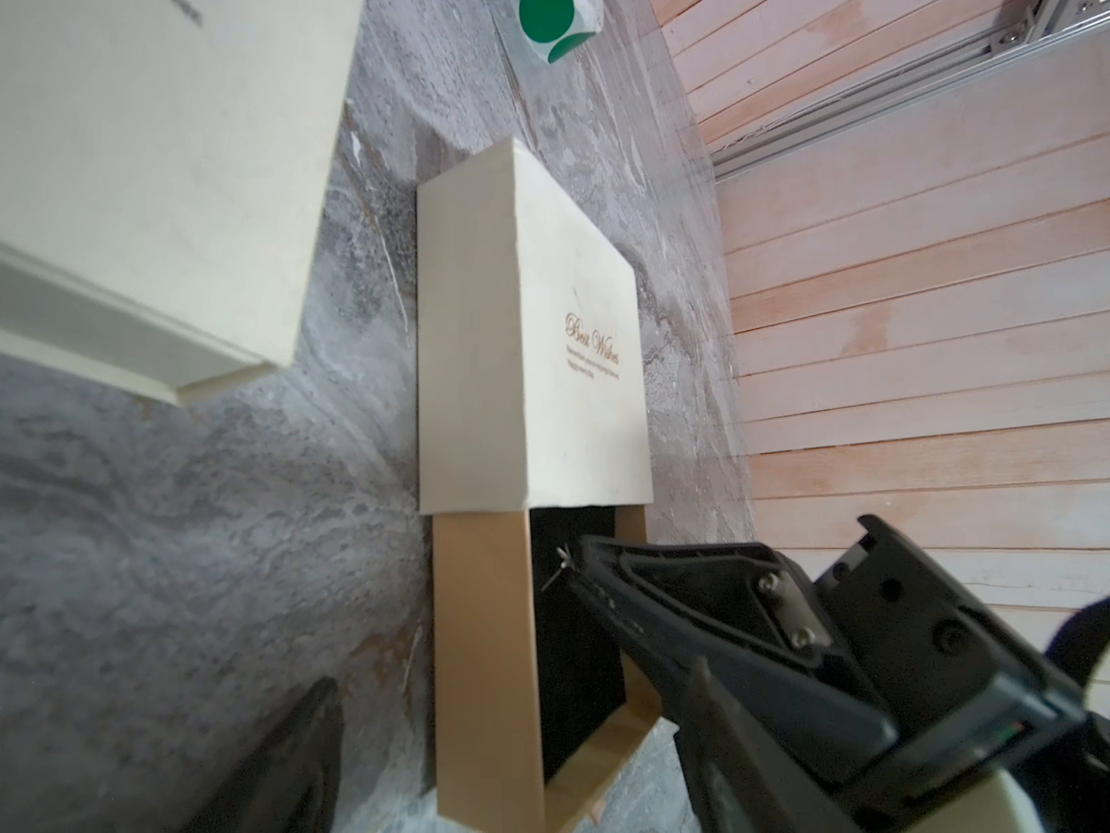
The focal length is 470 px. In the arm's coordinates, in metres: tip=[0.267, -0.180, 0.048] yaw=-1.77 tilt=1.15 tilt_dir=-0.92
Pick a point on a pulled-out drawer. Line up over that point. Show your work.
Pulled-out drawer: at (486, 650)
Going straight down, the gripper lands at: (396, 672)
Offset right in the image ≈ 0.008 m
Offset up in the image ≈ 0.006 m
Image right, in the arm's axes = (cos(yaw), sin(yaw)) = (cos(-1.77), sin(-1.77)) = (-0.198, -0.980)
Image up, in the arm's axes = (-sin(yaw), cos(yaw)) = (0.980, -0.198)
Move = offset right × image right + offset up × image up = 0.008 × (-0.198, -0.980) + 0.006 × (0.980, -0.198) = (0.004, -0.009) m
Goal = tip + move = (0.267, -0.180) + (0.004, -0.009) = (0.271, -0.189) m
Length of the move = √(0.004² + (-0.009)²) = 0.010 m
Lined up already (within 0.02 m)? 0.010 < 0.02, so yes
